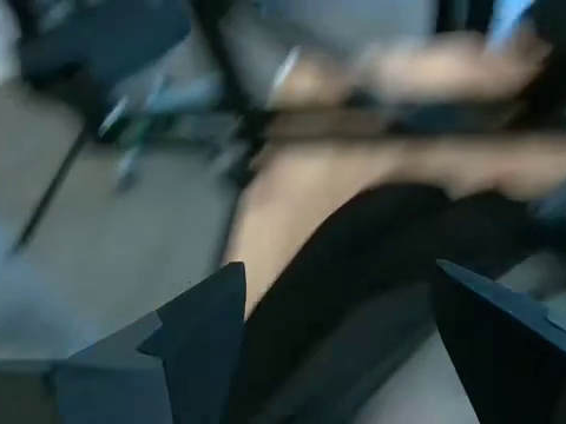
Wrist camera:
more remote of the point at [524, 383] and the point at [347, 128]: point at [347, 128]
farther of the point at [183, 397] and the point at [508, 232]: point at [508, 232]
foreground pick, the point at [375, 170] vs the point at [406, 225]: point at [406, 225]
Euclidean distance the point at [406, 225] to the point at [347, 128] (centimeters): 20
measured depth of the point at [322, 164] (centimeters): 47
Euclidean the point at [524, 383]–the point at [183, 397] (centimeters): 6
